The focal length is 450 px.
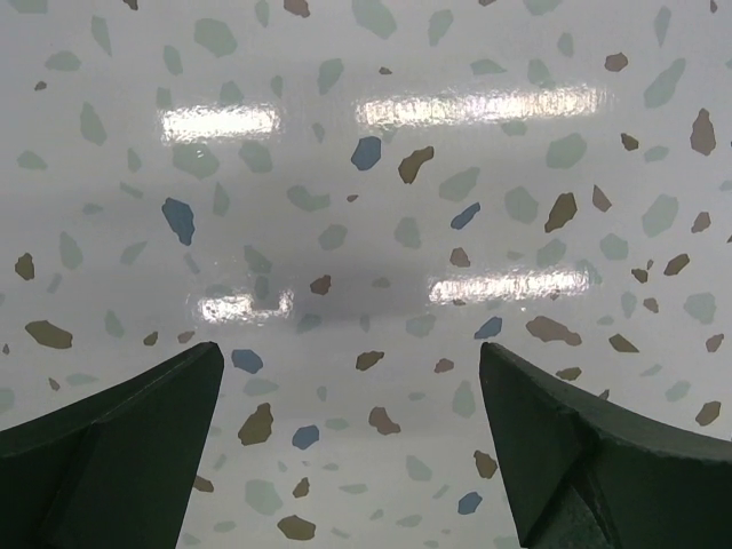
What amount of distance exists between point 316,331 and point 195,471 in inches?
3.89

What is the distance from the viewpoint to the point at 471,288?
0.711ft

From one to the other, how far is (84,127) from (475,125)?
0.554 ft

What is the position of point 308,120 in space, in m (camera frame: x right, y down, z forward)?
(-0.028, -0.068, 0.193)

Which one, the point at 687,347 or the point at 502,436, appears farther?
the point at 687,347

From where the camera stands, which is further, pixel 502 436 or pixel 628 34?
pixel 628 34

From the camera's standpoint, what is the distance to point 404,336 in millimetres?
221

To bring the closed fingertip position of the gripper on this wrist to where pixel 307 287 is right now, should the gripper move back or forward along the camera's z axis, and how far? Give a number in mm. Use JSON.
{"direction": "forward", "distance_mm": 63}

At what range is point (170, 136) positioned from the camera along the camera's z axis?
0.626 ft

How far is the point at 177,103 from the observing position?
18.8 cm

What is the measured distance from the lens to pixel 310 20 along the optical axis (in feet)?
0.601

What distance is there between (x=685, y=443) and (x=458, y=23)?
7.05 inches

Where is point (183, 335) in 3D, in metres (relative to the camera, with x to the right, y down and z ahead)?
(-0.091, 0.028, 0.213)

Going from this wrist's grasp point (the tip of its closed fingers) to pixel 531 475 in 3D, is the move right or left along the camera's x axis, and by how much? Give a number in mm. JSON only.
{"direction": "right", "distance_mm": 45}

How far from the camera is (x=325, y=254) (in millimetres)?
208

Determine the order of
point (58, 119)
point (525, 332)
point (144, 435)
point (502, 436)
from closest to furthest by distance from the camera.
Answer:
point (144, 435) < point (502, 436) < point (58, 119) < point (525, 332)

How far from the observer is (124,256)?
0.202 metres

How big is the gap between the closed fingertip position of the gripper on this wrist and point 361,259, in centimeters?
7.0

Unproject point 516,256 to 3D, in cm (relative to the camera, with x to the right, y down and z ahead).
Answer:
(6.9, -1.0, 21.4)

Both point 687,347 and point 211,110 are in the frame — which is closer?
point 211,110

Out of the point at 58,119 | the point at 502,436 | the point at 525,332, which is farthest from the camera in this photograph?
the point at 525,332

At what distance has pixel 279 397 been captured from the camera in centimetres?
22.4

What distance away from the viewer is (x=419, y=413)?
0.231 meters

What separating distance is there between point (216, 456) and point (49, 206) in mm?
143

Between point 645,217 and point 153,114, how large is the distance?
0.230 m

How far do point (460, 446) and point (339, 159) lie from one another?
0.161m

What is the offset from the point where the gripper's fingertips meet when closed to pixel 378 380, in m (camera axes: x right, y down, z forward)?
(0.010, 0.027, 0.077)
